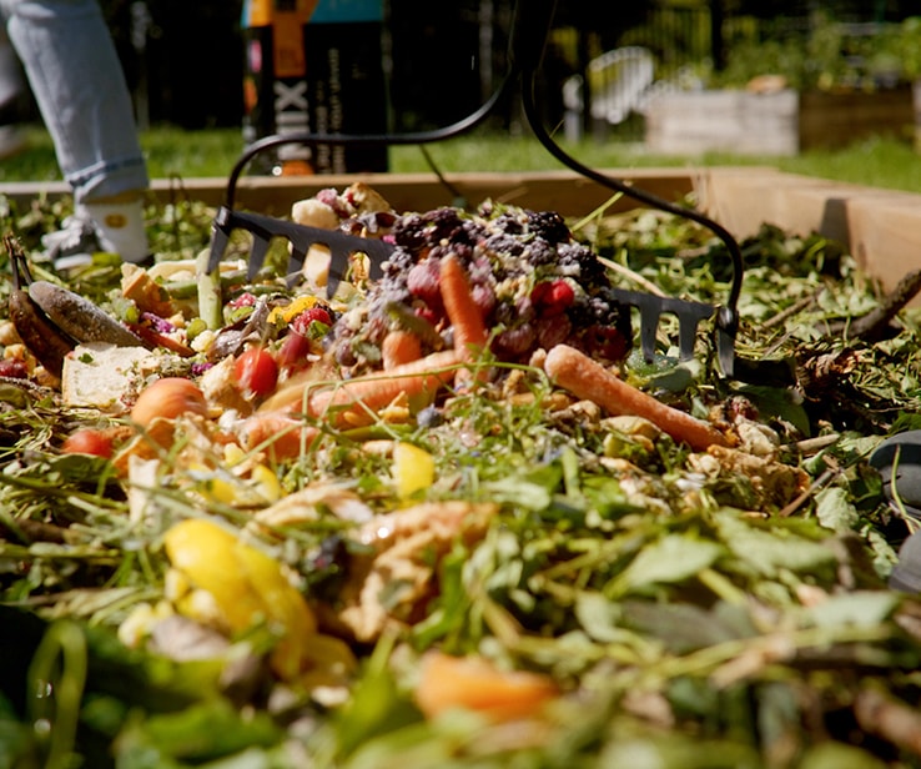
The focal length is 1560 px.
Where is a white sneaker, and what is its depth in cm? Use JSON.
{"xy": [99, 235], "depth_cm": 168.4}
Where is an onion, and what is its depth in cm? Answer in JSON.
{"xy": [169, 401], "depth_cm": 105.0}
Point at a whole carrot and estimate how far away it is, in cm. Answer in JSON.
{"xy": [370, 390], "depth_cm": 104.2}
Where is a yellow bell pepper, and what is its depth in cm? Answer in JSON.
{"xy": [245, 588], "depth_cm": 82.2}
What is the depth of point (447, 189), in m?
1.895
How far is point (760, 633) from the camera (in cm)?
78.2
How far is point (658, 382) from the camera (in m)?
1.098
